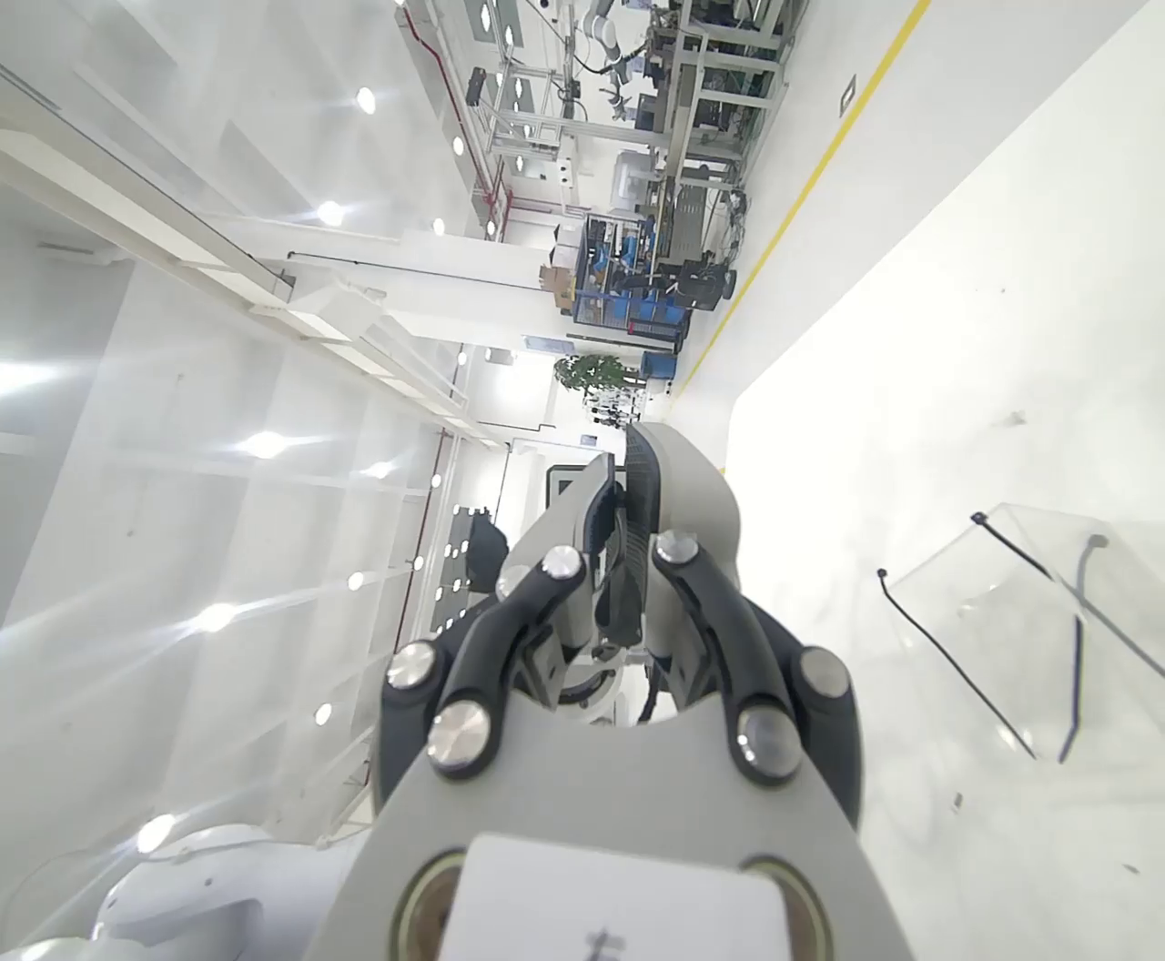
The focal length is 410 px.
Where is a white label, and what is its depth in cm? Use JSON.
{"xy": [605, 897], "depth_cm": 4.4}
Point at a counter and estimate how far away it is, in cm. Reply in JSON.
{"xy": [910, 363], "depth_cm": 30.4}
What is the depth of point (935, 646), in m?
0.242
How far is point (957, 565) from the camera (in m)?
0.237
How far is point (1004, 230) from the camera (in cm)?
24.4
